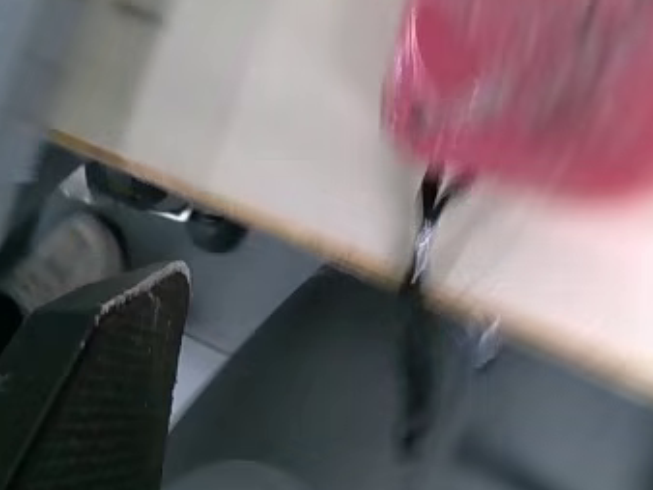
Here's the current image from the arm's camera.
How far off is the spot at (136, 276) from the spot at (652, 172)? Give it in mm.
Best guess: 91 mm.
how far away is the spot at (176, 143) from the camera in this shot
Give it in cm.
The camera is 15.8 cm from the spot at (176, 143).
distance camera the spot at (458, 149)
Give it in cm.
It's about 13.9 cm away.
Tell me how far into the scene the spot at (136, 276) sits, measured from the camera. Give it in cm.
Maybe 9.5 cm.
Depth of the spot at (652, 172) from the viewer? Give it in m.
0.131 m from the camera.
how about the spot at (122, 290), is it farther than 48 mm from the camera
Yes.
